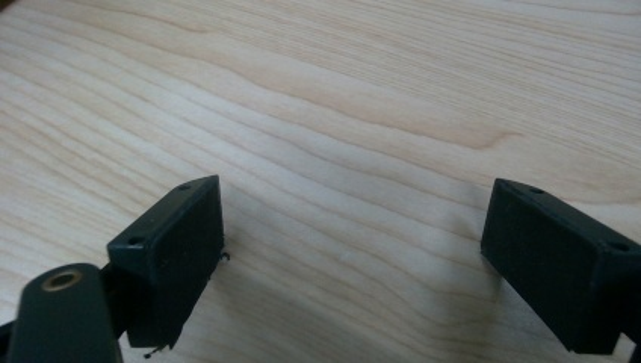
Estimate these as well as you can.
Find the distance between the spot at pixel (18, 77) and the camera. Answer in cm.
Roughly 13.5 centimetres from the viewpoint.
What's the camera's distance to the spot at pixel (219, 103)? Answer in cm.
The spot at pixel (219, 103) sits about 12.8 centimetres away.
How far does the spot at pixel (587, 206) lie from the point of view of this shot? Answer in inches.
It's roughly 4.3 inches from the lens.
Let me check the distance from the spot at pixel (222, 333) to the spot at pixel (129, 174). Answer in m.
They're about 0.064 metres apart.
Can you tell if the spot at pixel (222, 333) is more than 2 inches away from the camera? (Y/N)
Y
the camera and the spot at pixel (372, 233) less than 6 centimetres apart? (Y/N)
N
